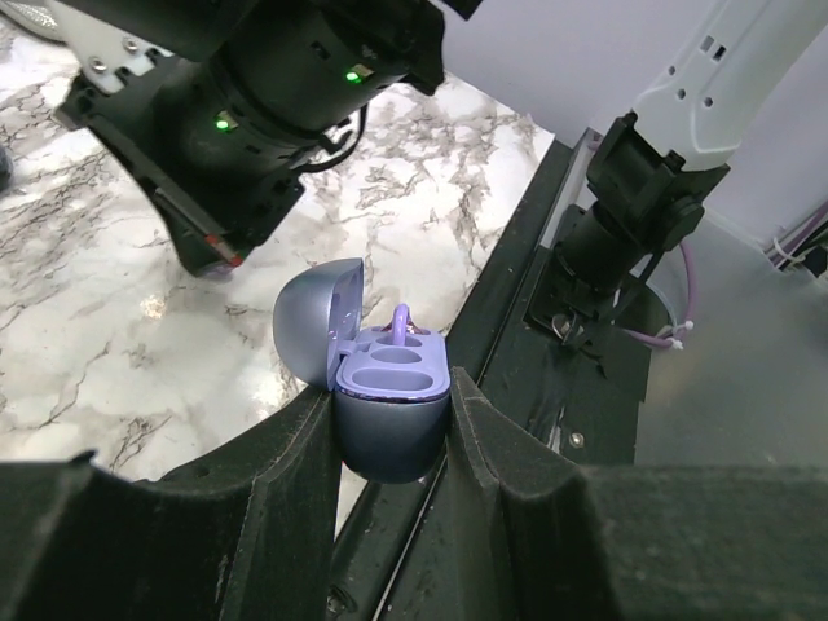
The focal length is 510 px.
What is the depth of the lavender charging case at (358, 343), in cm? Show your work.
True span ~ 5.4 cm
Endpoints: (312, 268), (433, 463)
Span in the image = sqrt((433 - 312)**2 + (463 - 268)**2) = 229 px
Depth = focal length * true span / span in the image = 510 * 5.4 / 229 = 12.0 cm
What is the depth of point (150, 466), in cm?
24.3
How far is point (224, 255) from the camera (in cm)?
23.6
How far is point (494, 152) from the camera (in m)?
0.561
